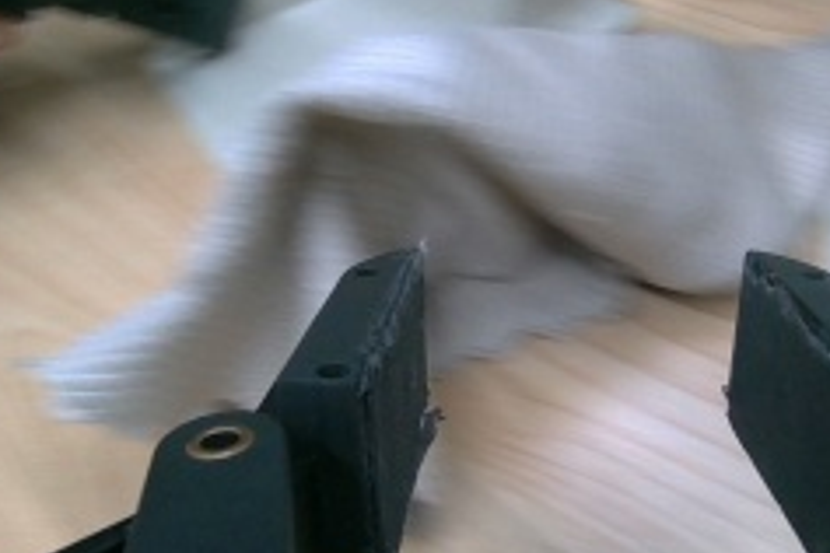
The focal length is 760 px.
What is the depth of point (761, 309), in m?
0.099
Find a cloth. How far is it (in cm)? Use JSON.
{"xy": [569, 148], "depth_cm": 14.6}
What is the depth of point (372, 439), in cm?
7.8
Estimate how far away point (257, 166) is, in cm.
13.7
